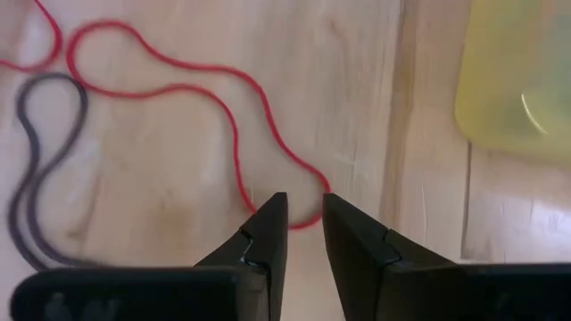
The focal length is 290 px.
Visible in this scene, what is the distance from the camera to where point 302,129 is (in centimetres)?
14.1

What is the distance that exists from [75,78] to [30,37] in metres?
0.03

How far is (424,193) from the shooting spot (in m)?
0.14

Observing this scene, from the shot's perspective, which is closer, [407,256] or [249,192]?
[407,256]

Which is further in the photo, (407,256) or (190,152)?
(190,152)

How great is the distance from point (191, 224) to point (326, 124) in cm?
7.9

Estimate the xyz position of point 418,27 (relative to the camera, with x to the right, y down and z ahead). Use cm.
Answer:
(7.2, -7.0, 15.3)

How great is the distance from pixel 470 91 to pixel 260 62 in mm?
102

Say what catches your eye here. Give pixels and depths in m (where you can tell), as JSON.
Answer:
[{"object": "dark grey band", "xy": [37, 169]}, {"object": "red band", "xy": [223, 106]}, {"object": "bin", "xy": [517, 80], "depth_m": 0.107}]

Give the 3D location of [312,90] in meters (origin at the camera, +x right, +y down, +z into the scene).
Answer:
(0.014, -0.034, 0.144)

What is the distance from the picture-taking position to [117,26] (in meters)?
0.14

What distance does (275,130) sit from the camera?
140 mm

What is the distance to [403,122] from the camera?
14.7 cm

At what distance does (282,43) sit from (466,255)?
5.48 inches

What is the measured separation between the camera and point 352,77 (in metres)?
0.15

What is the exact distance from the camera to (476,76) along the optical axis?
136 millimetres

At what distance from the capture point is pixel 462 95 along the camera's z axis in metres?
0.15
